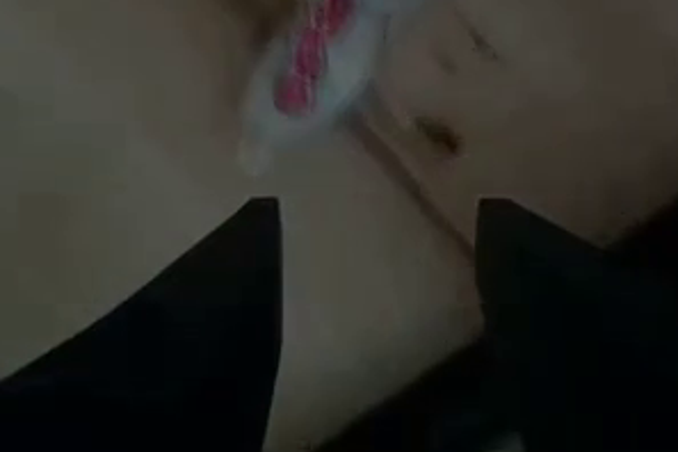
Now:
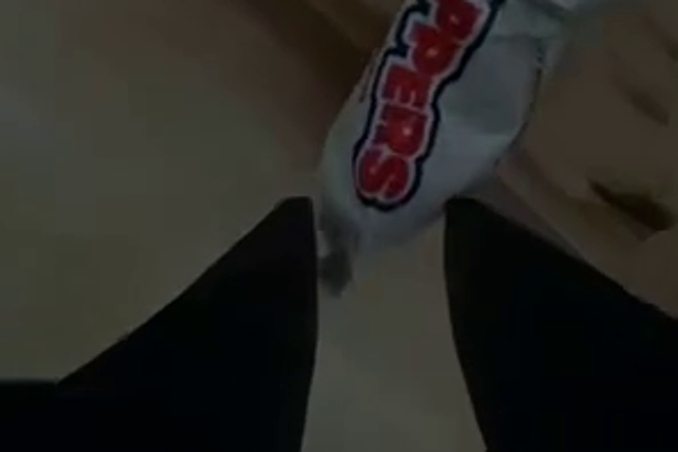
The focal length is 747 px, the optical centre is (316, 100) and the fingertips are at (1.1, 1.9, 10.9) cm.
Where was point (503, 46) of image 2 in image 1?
[368, 18]
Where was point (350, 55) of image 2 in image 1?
[253, 1]
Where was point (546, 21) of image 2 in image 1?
[392, 3]
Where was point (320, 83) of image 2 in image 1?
[234, 18]
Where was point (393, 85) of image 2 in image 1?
[304, 38]
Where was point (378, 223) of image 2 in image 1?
[288, 129]
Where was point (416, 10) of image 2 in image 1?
out of view
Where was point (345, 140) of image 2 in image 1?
[270, 73]
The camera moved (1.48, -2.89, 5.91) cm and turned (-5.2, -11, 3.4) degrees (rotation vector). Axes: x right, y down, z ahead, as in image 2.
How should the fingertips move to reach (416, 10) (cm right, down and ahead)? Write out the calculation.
Same point in image 1: out of view, so can't triangulate
Estimated depth ≈ 9.0 cm
Right of the camera = (x - centre x) × depth / focal length = (416 - 316) × 9.0 / 747 = 1.2 cm
Down from the camera = (y - centre y) × depth / focal length = (10 - 100) × 9.0 / 747 = -1.1 cm
From the fingertips = (right, down, depth) - fingertips = (1.2, -1.1, 9.0) - (1.1, 1.9, 10.9) = (0.1, -3.0, -1.9) cm
Would closing now pinch that exact spot? no
